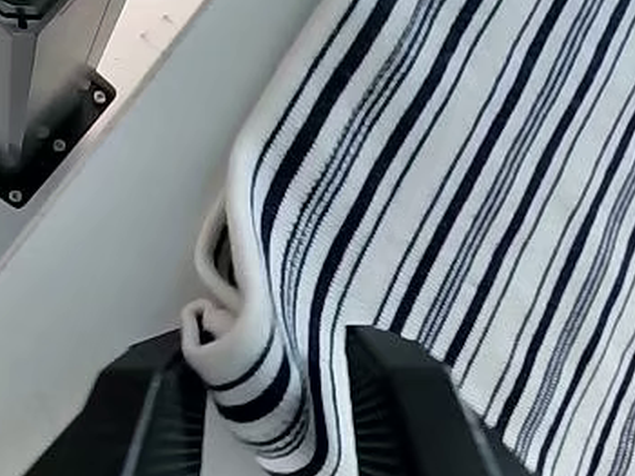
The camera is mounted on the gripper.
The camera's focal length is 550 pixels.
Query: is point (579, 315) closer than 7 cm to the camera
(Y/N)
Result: N
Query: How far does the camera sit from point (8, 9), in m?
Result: Looks like 0.302 m.
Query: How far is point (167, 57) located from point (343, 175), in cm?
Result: About 4.2 cm, straight-line.
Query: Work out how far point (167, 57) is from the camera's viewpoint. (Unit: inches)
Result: The camera is 4.5 in from point (167, 57).
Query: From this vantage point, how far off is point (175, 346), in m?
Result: 0.083 m, roughly.
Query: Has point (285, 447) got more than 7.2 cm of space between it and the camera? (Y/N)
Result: Y
